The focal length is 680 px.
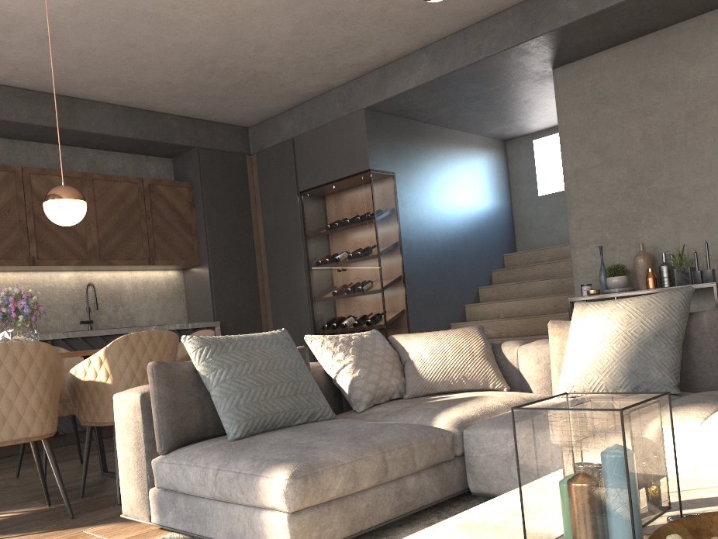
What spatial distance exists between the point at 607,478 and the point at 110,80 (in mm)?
5842

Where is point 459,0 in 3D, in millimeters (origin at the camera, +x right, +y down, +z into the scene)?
(733, -1957, 5172)

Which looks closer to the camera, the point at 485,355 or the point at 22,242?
the point at 485,355

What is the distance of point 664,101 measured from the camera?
208 inches

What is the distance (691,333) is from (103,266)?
5.22m

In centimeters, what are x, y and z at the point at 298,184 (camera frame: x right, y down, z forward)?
(-61, -86, 708)

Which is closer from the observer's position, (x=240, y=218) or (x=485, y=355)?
(x=485, y=355)

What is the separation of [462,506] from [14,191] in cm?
496

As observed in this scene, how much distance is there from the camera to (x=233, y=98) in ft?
22.0

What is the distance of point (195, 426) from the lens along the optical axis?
2.61m

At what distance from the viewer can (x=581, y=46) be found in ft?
18.0

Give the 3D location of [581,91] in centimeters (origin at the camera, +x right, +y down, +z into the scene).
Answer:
(182, -145, 575)

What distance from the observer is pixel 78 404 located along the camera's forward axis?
3.42 meters

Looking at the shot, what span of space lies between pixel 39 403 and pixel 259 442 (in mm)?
1264

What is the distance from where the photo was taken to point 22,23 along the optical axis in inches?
191

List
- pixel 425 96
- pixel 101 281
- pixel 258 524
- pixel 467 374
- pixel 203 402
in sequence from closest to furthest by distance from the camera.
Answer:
pixel 258 524
pixel 203 402
pixel 467 374
pixel 425 96
pixel 101 281

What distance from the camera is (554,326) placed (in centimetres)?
318

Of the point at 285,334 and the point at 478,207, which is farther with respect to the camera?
the point at 478,207

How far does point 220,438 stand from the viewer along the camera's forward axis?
2.57 m

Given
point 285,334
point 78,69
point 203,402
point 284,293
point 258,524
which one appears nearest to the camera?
point 258,524

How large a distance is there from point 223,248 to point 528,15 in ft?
12.1

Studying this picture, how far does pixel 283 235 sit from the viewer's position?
7.23 m

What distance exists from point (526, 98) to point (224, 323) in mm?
3695
